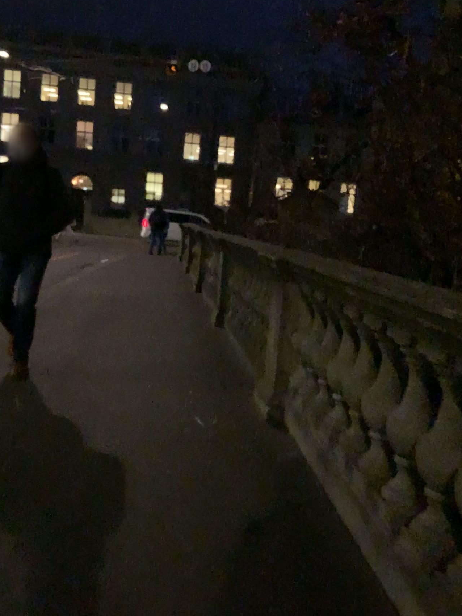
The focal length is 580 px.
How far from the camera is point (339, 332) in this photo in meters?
3.18

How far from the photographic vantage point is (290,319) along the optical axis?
12.7ft

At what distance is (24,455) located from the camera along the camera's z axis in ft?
9.83

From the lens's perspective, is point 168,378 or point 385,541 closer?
point 385,541

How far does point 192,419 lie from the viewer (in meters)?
3.66

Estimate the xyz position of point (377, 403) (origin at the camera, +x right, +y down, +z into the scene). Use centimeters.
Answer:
(62, 41, 250)

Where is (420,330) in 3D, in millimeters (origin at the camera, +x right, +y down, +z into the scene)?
(630, 73, 1954)

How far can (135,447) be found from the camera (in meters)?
3.19

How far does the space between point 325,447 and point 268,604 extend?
1.13 meters

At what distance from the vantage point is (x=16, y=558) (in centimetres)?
214

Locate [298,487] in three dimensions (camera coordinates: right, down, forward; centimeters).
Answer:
(32, 87, 284)

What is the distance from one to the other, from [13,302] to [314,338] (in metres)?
2.31

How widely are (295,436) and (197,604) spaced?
145cm

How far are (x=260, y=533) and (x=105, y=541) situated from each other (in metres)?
0.62

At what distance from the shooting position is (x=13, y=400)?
379 cm

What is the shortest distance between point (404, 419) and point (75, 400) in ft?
7.84

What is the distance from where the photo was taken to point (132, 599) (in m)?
1.95

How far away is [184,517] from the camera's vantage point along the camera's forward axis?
8.15ft

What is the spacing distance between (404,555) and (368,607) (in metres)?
0.21
